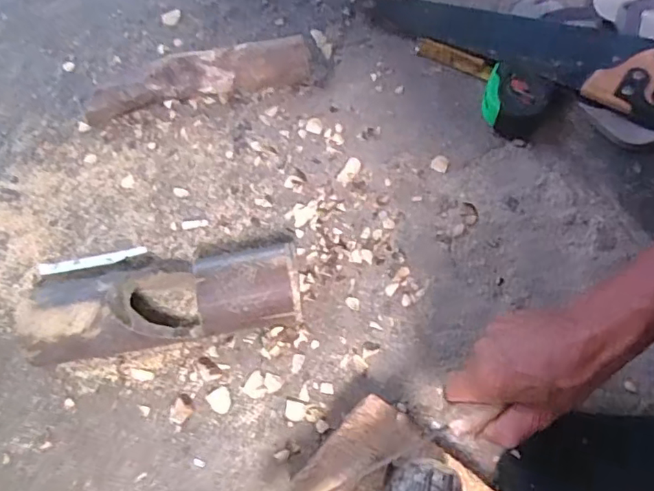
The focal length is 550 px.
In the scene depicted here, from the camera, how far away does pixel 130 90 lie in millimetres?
651

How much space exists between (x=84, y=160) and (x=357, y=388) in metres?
0.42

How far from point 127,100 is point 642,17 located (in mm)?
643

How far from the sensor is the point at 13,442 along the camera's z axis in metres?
0.53

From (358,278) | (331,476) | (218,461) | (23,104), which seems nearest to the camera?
(331,476)

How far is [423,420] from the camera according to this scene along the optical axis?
542 mm

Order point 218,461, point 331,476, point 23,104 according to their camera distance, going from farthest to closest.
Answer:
point 23,104 → point 218,461 → point 331,476

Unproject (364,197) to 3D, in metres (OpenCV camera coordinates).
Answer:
(0.044, -0.056, 0.639)

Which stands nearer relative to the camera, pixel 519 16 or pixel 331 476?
pixel 331 476

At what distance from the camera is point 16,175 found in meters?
0.65

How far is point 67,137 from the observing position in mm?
672

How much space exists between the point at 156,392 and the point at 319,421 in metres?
0.17

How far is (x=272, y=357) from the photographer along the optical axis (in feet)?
1.85

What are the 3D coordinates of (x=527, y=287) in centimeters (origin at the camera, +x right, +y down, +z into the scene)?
(21.4, 4.4, 58.5)

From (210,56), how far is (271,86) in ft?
0.27

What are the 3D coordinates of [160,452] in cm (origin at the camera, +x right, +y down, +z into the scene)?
(-16.0, 19.8, 52.6)

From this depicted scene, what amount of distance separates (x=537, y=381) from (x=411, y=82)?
43.0cm

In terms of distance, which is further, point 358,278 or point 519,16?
point 519,16

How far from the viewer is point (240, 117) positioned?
0.69 metres

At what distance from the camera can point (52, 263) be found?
2.004 ft

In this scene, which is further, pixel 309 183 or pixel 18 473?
pixel 309 183

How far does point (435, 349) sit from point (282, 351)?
15.8cm

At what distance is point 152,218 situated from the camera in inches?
24.98
